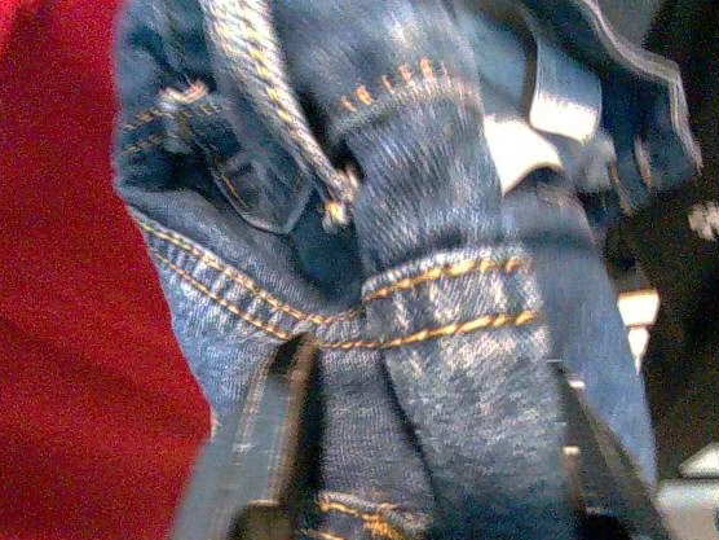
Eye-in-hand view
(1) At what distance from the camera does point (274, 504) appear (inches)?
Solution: The range from the camera to point (274, 504) is 2.7 inches.
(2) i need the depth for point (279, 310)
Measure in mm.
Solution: The depth of point (279, 310) is 120 millimetres.
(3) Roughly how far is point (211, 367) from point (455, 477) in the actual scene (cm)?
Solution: The distance from point (211, 367) to point (455, 477) is 7.1 centimetres.
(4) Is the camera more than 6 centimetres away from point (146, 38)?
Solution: yes
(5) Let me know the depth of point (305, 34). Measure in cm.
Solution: The distance from the camera to point (305, 34) is 10.2 centimetres.
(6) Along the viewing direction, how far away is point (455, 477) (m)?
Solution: The distance between the lens and point (455, 477) is 0.081 metres.
